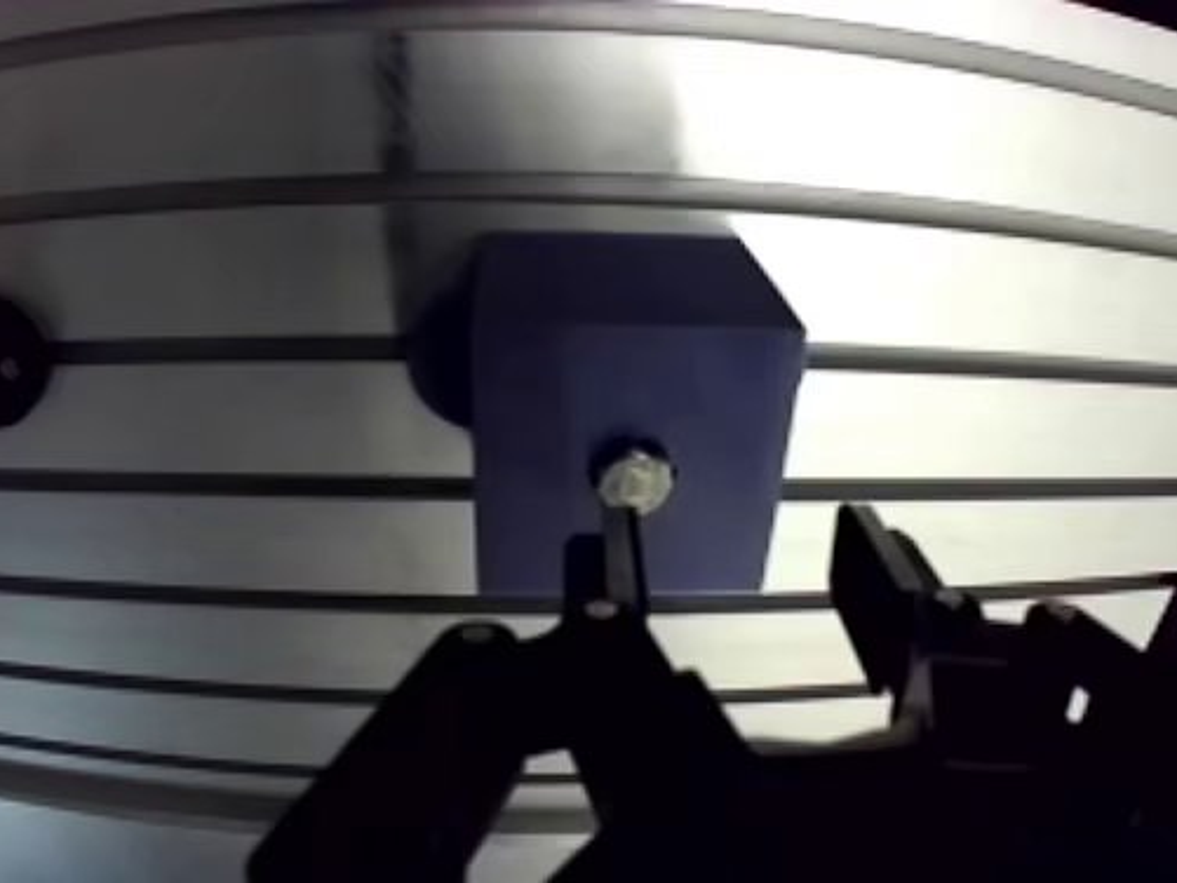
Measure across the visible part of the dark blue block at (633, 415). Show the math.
Actual span ≈ 7.3 cm
Opposite edges: (473, 415), (790, 415)
Span in the image = 790 − 473 = 317 px
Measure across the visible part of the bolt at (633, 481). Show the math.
Actual span ≈ 1.7 cm
Opposite edges: (604, 470), (668, 495)
Span in the image = √((668 − 604)² + (495 − 470)²) = 69 px
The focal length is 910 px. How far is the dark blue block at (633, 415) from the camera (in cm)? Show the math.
Depth = focal length × actual span ÷ span in the image = 910 × 7.3 ÷ 317 = 21.0 cm
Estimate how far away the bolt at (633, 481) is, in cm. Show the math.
Depth = focal length × actual span ÷ span in the image = 910 × 1.7 ÷ 69 = 22.4 cm
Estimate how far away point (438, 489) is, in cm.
29.9
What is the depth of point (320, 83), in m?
0.225
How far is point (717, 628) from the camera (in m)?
0.333
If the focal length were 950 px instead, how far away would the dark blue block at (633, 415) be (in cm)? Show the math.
Depth = focal length × actual span ÷ span in the image = 950 × 7.3 ÷ 317 = 21.9 cm
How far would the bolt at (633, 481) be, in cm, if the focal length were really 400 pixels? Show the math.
Depth = focal length × actual span ÷ span in the image = 400 × 1.7 ÷ 69 = 9.9 cm
